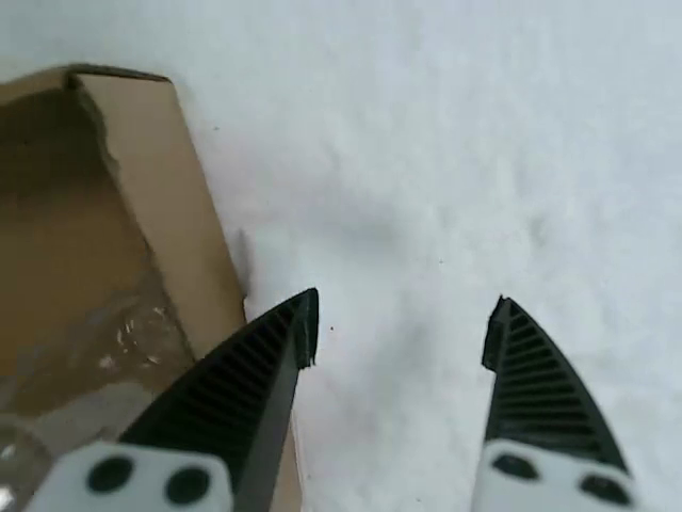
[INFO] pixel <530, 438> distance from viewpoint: 3.3in
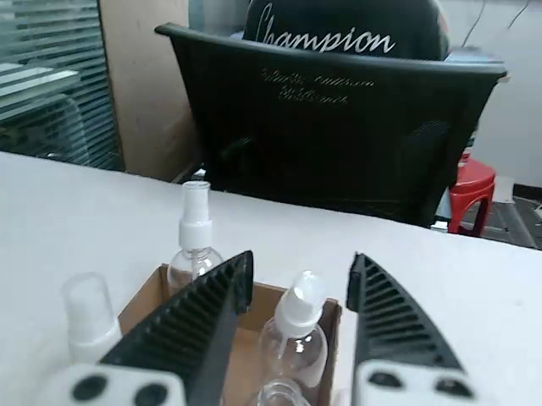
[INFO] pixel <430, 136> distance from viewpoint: 22.3in
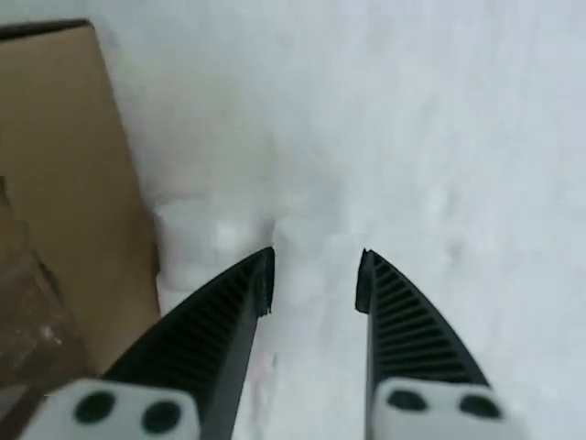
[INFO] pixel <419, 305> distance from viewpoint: 4.3in
